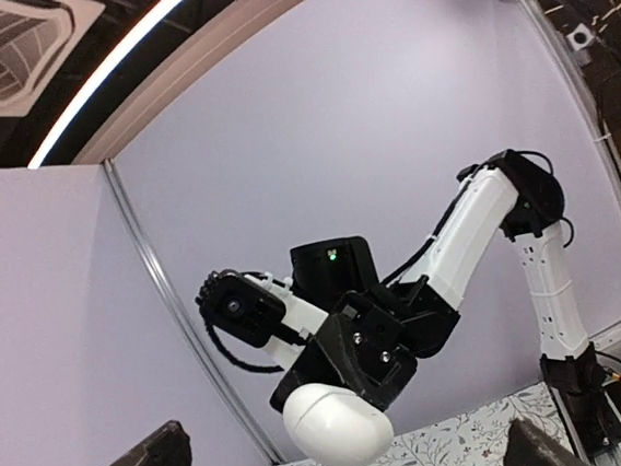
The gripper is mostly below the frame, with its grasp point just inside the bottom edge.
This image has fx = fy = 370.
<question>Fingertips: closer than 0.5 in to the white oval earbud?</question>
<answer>nope</answer>
